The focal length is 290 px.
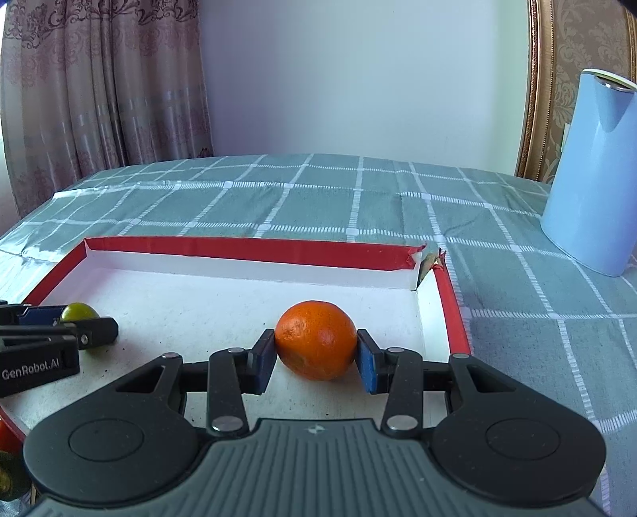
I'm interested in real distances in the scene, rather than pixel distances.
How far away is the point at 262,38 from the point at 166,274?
106.0 cm

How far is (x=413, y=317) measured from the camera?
0.630 feet

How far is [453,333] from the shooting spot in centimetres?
14.9

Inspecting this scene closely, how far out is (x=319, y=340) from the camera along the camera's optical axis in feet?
0.39

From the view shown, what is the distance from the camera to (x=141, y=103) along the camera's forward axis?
806 millimetres

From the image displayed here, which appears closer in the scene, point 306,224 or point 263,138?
point 306,224

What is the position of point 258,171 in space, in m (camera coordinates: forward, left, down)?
(0.454, 0.090, -0.150)

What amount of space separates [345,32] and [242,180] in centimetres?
75.4

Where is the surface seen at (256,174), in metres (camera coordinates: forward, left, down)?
(0.440, 0.088, -0.140)

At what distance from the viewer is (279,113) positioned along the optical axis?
102.5cm

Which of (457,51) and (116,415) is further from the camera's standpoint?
(457,51)

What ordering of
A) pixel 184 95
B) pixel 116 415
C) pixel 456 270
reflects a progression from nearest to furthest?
1. pixel 116 415
2. pixel 456 270
3. pixel 184 95

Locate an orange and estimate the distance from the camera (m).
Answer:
(315, 340), 0.118 m

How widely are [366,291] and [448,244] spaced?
0.12 m

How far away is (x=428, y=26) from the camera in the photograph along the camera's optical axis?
641 mm

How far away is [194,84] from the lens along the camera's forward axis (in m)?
1.04

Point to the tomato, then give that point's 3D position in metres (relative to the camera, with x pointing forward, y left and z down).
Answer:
[79, 311], at (0.155, 0.161, 0.032)

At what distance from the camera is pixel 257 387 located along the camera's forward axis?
93mm

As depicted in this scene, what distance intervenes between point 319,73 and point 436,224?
85.3cm
